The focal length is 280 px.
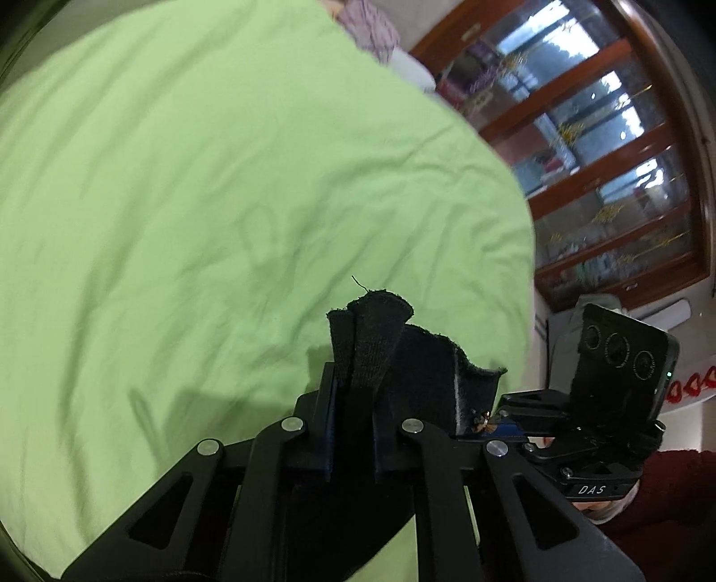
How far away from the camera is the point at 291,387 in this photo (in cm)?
15.7

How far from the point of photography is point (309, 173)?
0.207 metres

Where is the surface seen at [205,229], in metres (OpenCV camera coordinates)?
(-0.094, -0.047, 0.154)

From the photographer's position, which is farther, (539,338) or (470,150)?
(539,338)

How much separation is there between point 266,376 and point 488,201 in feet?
1.228

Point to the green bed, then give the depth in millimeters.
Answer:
(223, 201), 164 millimeters

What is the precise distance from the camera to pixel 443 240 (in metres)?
0.268

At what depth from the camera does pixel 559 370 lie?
1881 mm

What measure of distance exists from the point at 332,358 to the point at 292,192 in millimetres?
126

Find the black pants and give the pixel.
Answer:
(371, 340)

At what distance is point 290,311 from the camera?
17.0 cm

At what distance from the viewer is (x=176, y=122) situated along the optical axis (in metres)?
0.151

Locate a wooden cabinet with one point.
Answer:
[603, 156]

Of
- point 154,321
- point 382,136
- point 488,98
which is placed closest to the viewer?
point 154,321

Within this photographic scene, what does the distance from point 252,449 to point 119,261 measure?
14.0cm

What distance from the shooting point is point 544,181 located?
2.268m

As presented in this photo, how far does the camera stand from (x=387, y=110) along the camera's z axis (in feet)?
0.990

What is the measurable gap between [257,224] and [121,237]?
0.094m

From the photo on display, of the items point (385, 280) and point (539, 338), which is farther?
point (539, 338)

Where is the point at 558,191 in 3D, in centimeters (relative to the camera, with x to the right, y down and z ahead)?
(156.0, -85.6, 154.6)
